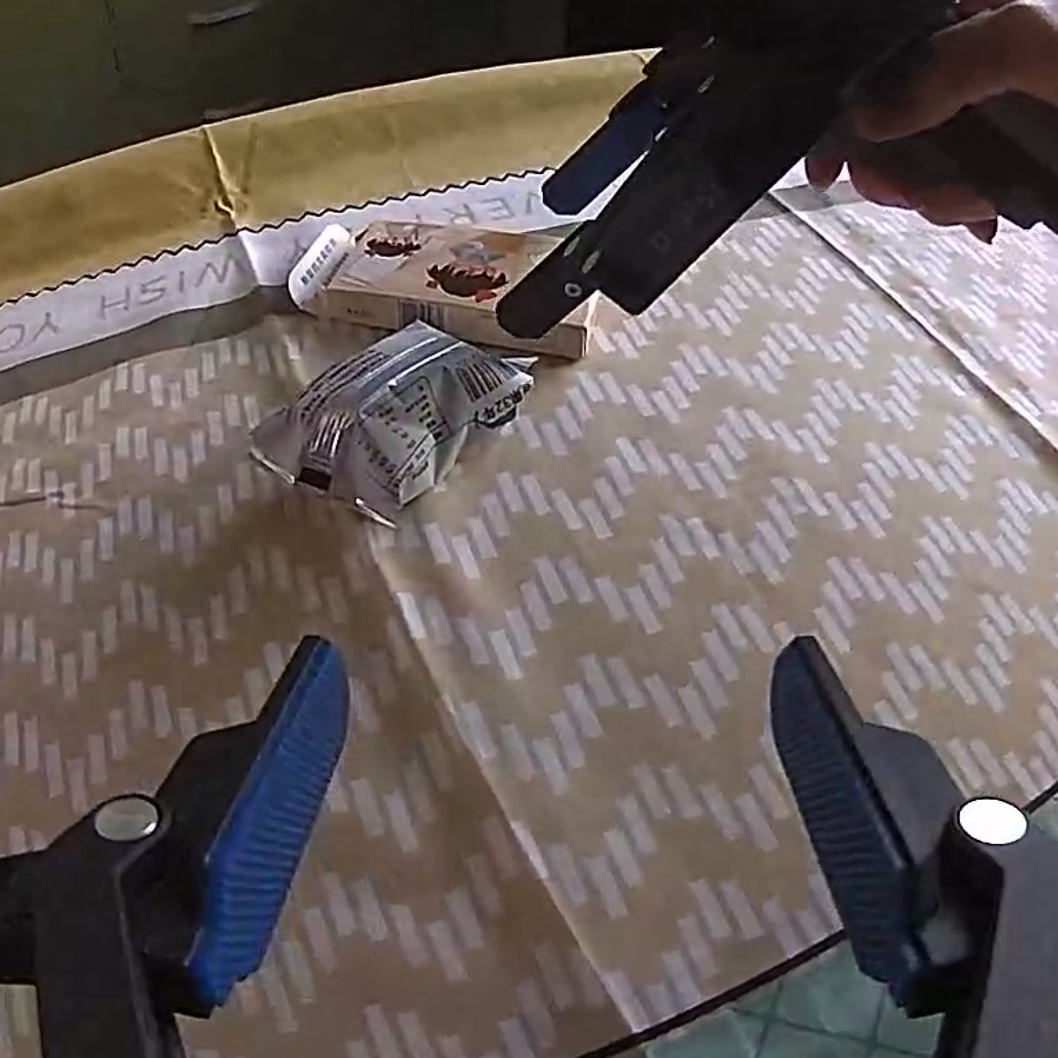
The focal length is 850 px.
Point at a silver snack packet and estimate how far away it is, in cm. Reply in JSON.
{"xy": [376, 428], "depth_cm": 23.9}
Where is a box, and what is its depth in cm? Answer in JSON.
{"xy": [399, 272], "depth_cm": 31.4}
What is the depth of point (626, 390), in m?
0.298
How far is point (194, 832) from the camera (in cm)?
7.6
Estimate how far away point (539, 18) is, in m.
1.648
